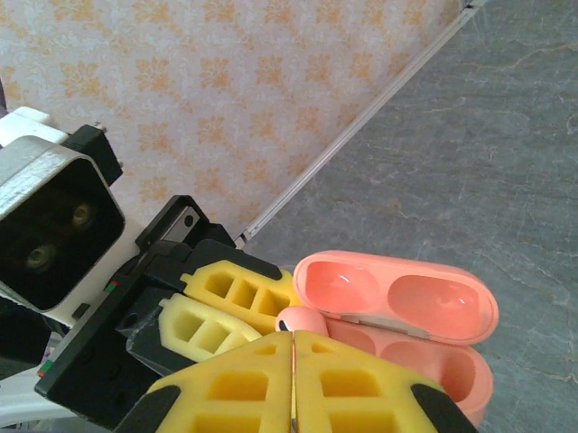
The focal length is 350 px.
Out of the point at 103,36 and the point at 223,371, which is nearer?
the point at 223,371

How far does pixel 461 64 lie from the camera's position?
571 millimetres

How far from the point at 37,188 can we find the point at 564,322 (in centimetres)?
41.9

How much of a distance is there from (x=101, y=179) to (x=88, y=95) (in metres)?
0.467

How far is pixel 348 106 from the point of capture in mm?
708

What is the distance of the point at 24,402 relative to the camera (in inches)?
13.62

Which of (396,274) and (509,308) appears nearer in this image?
(396,274)

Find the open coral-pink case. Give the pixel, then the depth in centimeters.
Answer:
[397,311], 10.5 centimeters

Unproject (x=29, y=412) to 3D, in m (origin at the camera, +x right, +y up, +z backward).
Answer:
(-0.267, -0.203, -0.356)

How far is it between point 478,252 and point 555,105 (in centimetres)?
22.2

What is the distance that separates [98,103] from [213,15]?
212 millimetres

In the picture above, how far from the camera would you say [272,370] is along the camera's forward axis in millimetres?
69

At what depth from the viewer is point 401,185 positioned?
0.518m

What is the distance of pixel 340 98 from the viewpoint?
27.21 inches

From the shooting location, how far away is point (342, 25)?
2.022 feet

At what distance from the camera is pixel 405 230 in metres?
0.476

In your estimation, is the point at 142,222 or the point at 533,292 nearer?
the point at 533,292

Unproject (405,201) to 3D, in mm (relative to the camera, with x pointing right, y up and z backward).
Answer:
(159, 17, -501)
